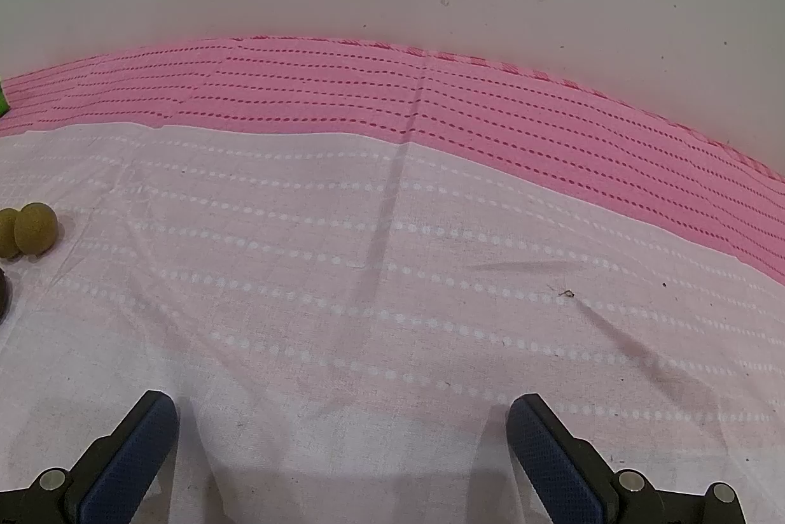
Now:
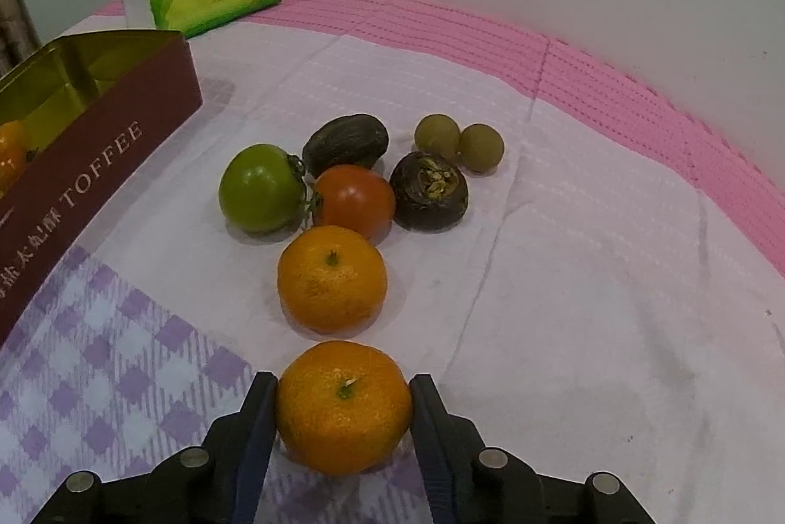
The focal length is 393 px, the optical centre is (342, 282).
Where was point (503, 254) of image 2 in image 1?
[23, 345]
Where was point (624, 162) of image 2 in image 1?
[256, 156]
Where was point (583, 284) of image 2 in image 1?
[93, 361]
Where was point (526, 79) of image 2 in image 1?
[171, 106]
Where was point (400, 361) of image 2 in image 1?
out of view
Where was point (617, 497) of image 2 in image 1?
on the gripper
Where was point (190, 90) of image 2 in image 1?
out of view
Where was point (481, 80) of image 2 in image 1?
[111, 132]
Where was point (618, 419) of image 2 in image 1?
out of view
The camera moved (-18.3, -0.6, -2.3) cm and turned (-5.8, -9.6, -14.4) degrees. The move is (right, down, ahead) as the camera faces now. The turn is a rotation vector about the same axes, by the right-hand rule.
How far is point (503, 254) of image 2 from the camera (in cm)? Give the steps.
Match in image 1: (23, 345)
Lens distortion: too large to triangulate
Depth: about 16.5 cm
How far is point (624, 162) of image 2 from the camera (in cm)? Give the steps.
Match in image 1: (256, 156)
Lens distortion: too large to triangulate
Depth: about 20.6 cm
